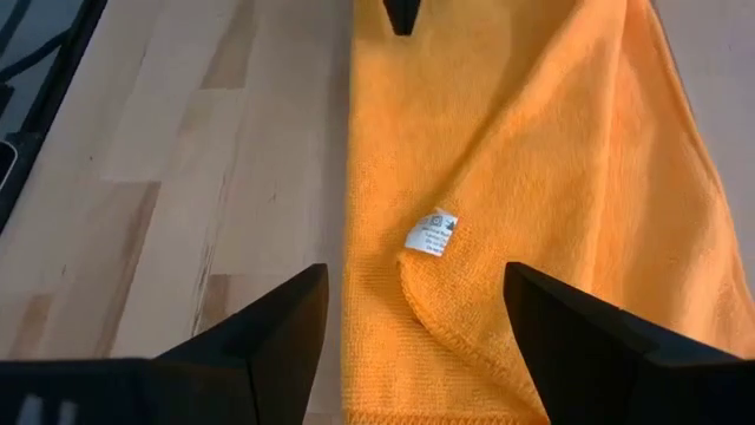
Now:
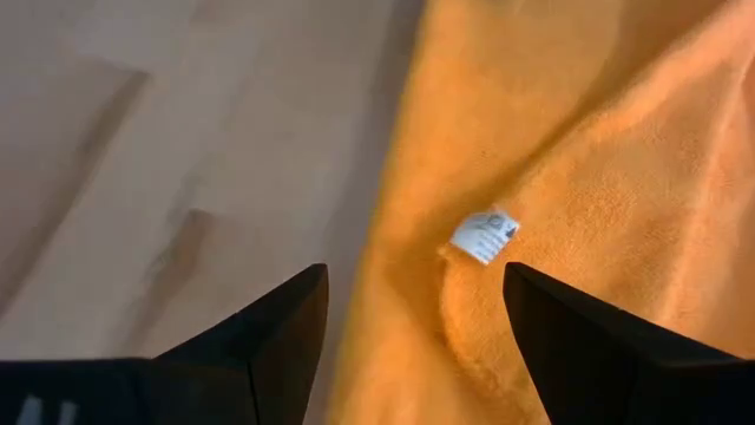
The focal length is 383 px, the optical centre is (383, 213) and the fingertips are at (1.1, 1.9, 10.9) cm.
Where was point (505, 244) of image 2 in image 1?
[450, 236]
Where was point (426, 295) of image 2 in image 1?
[397, 293]
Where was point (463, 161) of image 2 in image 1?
[405, 180]
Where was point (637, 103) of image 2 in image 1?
[537, 92]
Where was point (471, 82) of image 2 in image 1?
[399, 114]
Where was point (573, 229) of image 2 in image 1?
[504, 209]
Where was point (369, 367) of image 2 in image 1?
[364, 355]
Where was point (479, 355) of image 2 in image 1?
[448, 327]
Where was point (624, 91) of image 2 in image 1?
[523, 86]
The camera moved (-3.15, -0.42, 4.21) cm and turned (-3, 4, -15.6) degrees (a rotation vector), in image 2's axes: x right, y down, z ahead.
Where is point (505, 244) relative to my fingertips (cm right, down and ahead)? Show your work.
Same point in image 1: (450, 236)
Lens distortion: small
Without the rotation = (450, 236) rotated by (3, -4, 15.6) degrees = (417, 229)
Parallax in x = 417 - 505 = -88 px
Pixels from centre = 417 - 383 = 34 px
Depth = (focal length · move right - pixels from centre · move ahead) / parallax = (383 · (-3.15) - 34 · 4.21) / (-88) = (-1206.45 - 143.14) / (-88) = -1349.59 / (-88) = 15.3 cm
Right of the camera = (x - centre x) · depth / focal length = (505 - 383) · 15.3 / 383 = 4.9 cm
Down from the camera = (y - centre y) · depth / focal length = (244 - 213) · 15.3 / 383 = 1.2 cm
Offset = (right, down, depth) - fingertips = (4.9, 1.2, 15.3) - (1.1, 1.9, 10.9) = (3.8, -0.7, 4.4) cm
If I closed now, would that point be between the fingertips? no
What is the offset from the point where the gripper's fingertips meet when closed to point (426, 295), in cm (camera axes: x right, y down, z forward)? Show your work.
Same point in image 1: (397, 293)
Lens distortion: small
Without the rotation = (397, 293) rotated by (3, -4, 15.6) degrees = (351, 270)
Parallax in x = 351 - 426 = -75 px
Pixels from centre = 351 - 383 = -32 px
Depth = (focal length · move right - pixels from centre · move ahead) / parallax = (383 · (-3.15) - (-32) · 4.21) / (-75) = (-1206.45 - (-134.72)) / (-75) = -1071.73 / (-75) = 14.3 cm
Right of the camera = (x - centre x) · depth / focal length = (426 - 383) · 14.3 / 383 = 1.6 cm
Down from the camera = (y - centre y) · depth / focal length = (295 - 213) · 14.3 / 383 = 3.1 cm
Offset = (right, down, depth) - fingertips = (1.6, 3.1, 14.3) - (1.1, 1.9, 10.9) = (0.5, 1.2, 3.4) cm
If I closed now, would that point be between the fingertips? no
